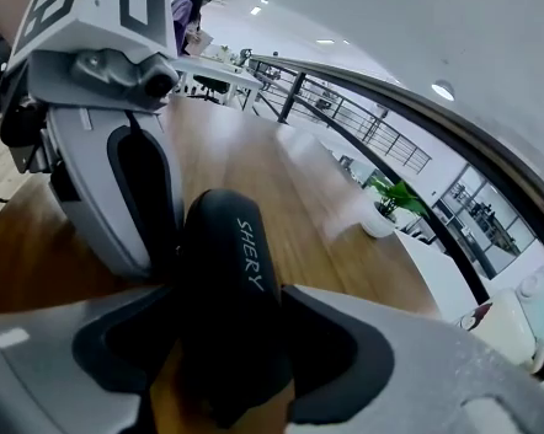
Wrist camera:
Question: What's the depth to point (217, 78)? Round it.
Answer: 114 centimetres, roughly.

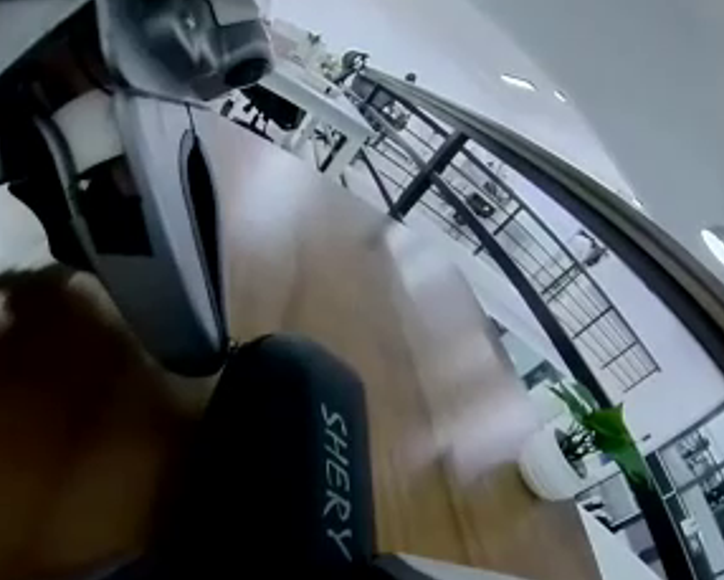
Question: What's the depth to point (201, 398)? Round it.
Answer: 16 centimetres, roughly.

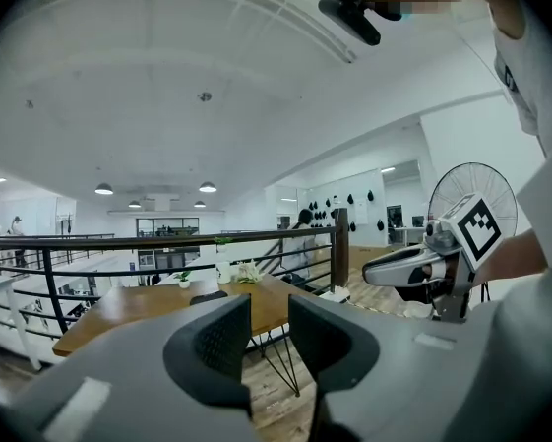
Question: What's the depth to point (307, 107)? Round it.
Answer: 229 centimetres, roughly.

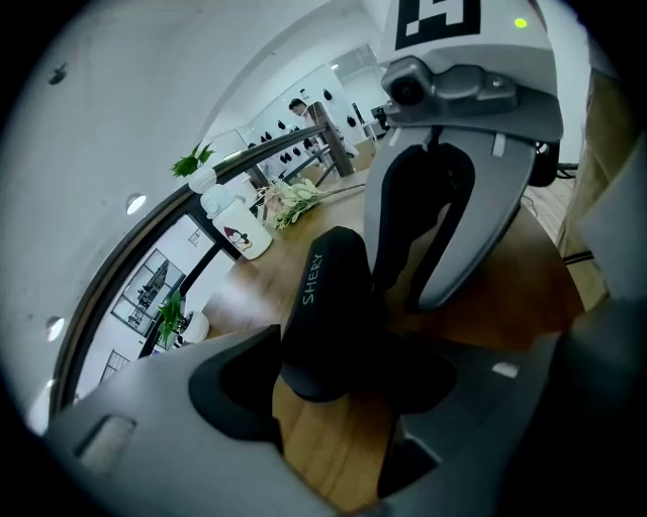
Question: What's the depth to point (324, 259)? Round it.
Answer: 13 centimetres, roughly.

